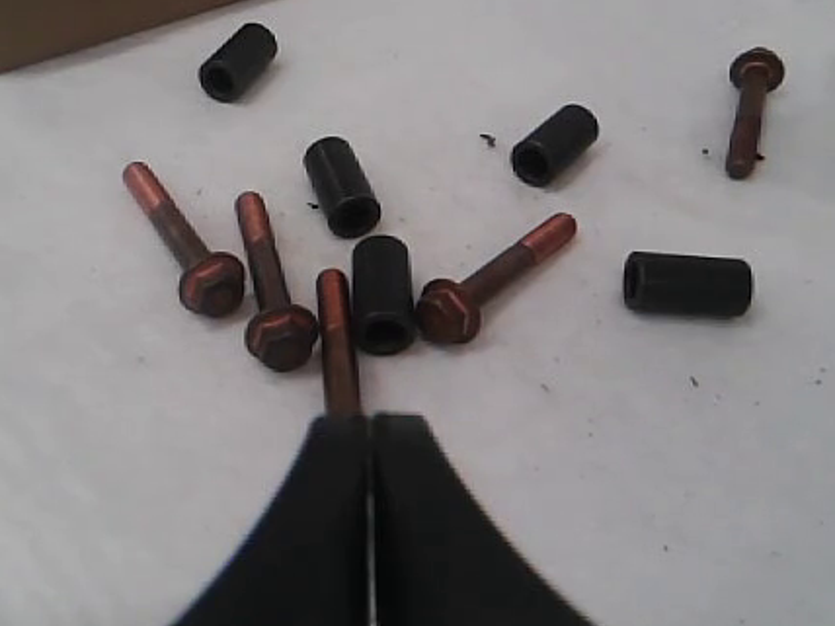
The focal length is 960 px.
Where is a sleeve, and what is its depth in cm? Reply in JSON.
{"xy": [383, 293], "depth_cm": 26.6}
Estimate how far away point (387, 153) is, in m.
0.347
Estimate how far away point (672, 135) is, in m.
0.370
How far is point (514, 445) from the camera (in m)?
0.249
